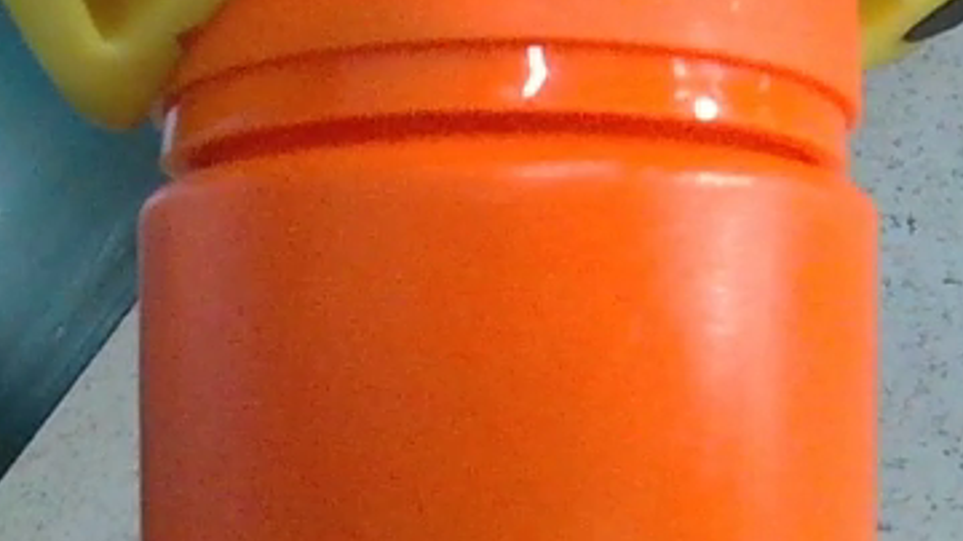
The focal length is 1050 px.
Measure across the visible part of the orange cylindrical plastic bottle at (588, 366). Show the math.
Real size ≈ 4.5 cm
Edge pixels: (143, 366), (873, 366)
Size in pixels = 873 − 143 = 730 px
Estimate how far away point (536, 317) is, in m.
0.05
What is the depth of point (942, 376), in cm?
26.6
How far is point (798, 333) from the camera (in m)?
0.06
